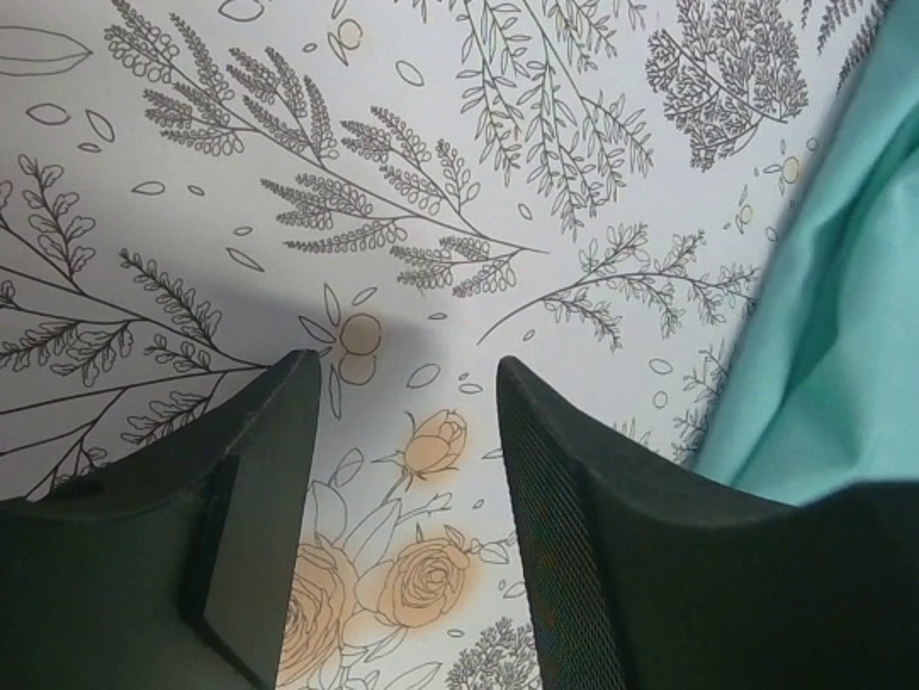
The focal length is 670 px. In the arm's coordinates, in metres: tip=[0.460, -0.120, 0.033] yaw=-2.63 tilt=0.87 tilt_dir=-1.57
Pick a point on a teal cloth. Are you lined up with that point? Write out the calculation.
Teal cloth: pixel (846, 383)
Going straight down, the gripper lands at: (375, 356)
Gap right in the picture ≈ 0.172 m
Gap up in the picture ≈ -0.026 m
Picture right, in the arm's axes = (cos(yaw), sin(yaw)) = (cos(-2.63), sin(-2.63)) = (-0.872, -0.490)
Picture up, in the arm's axes = (-sin(yaw), cos(yaw)) = (0.490, -0.872)
Move = gap right × picture right + gap up × picture up = 0.172 × (-0.872, -0.490) + (-0.026) × (0.490, -0.872) = (-0.163, -0.062) m
Target = tip + move = (0.460, -0.120) + (-0.163, -0.062) = (0.297, -0.182) m
Length of the move = √((-0.163)² + (-0.062)²) = 0.174 m
Lined up (within 0.02 m)? 0.174 ≥ 0.02, so no
